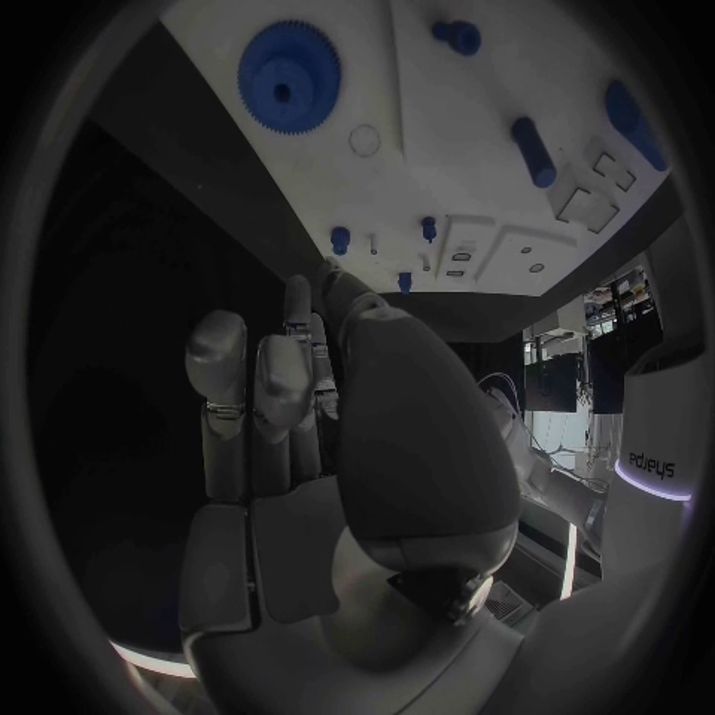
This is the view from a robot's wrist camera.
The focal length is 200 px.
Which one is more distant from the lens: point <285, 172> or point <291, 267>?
Point <291, 267>
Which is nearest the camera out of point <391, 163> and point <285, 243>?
Point <391, 163>
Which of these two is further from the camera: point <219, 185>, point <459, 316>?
Point <459, 316>
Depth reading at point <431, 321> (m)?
0.489 m
